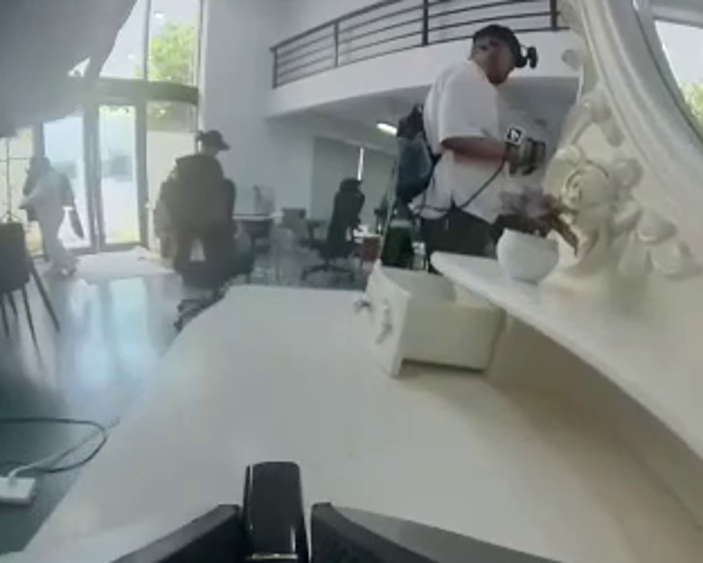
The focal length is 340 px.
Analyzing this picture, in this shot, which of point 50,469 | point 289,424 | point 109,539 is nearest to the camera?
point 109,539

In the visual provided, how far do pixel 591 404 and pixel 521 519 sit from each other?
0.554ft

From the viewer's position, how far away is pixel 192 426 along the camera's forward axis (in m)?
0.200

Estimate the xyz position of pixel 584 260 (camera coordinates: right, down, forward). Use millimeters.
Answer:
(237, -27, 328)

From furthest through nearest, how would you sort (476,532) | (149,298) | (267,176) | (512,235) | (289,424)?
(267,176), (149,298), (512,235), (289,424), (476,532)

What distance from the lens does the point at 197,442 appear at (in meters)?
0.185

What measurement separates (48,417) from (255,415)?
1.665 metres

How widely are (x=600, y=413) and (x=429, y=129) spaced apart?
55.45 inches

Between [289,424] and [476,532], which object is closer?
[476,532]

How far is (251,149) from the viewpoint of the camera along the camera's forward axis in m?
5.415

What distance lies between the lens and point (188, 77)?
181.16 inches

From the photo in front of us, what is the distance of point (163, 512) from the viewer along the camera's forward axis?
5.09 inches

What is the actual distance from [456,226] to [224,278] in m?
1.530

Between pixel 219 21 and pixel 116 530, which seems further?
pixel 219 21

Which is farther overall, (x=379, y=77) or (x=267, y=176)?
(x=267, y=176)

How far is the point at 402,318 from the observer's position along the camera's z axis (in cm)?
29.6

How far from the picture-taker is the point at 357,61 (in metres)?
4.443

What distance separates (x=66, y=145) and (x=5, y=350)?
3.588 meters

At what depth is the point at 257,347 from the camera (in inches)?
13.23

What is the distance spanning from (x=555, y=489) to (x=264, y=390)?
22.0cm

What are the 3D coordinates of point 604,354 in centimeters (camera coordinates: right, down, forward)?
(14.3, 3.6, 17.3)

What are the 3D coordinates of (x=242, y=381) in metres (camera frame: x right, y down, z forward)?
(-0.091, 0.083, 0.267)

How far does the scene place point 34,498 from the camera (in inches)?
28.15
